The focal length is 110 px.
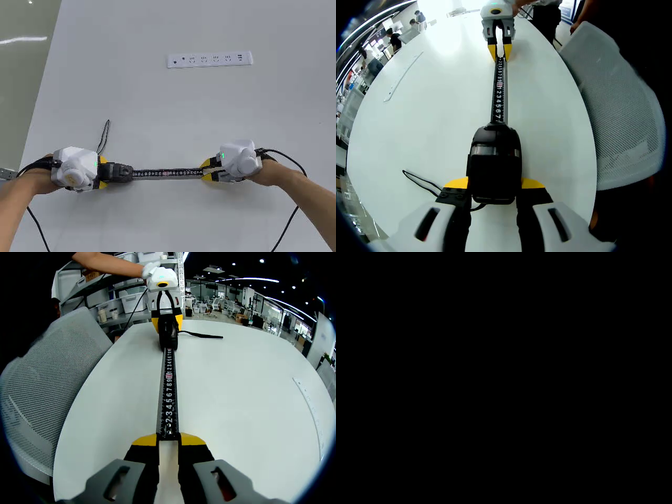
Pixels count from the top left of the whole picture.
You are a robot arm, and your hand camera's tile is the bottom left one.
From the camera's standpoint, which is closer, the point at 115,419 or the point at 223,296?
the point at 115,419

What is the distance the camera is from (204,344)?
0.956 ft

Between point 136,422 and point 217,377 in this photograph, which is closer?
point 136,422

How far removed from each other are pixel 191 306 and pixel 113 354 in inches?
158.27

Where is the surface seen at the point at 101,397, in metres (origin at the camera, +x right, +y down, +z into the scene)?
(-0.124, 0.029, 0.174)

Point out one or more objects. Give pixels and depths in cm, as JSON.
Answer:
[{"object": "blade", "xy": [169, 394], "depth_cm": 16.2}]

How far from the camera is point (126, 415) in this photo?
149mm

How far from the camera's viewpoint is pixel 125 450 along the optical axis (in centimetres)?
11.1

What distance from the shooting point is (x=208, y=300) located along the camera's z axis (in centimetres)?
407.4

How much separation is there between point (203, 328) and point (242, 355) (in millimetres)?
211

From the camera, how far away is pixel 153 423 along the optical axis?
5.48 inches

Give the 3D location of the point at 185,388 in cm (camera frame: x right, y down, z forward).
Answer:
(2.6, 1.0, 18.0)

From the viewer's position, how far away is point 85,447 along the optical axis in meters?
0.11

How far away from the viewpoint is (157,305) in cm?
24.5

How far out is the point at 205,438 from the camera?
120mm

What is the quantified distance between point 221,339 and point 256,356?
5.02 inches

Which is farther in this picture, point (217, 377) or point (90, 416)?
point (217, 377)

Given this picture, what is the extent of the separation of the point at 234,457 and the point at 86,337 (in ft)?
1.43
